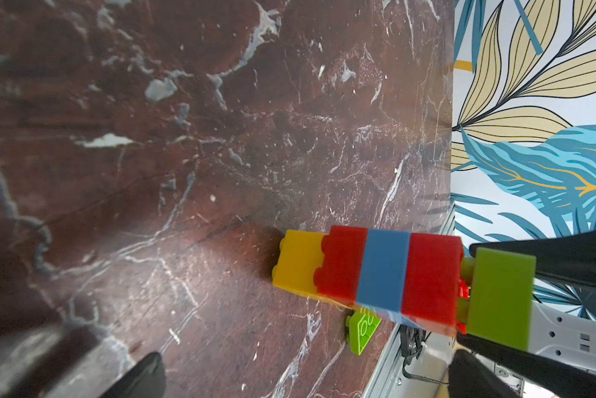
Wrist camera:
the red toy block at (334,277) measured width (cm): 2
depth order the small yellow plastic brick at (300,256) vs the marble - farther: small yellow plastic brick
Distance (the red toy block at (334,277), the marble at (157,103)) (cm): 10
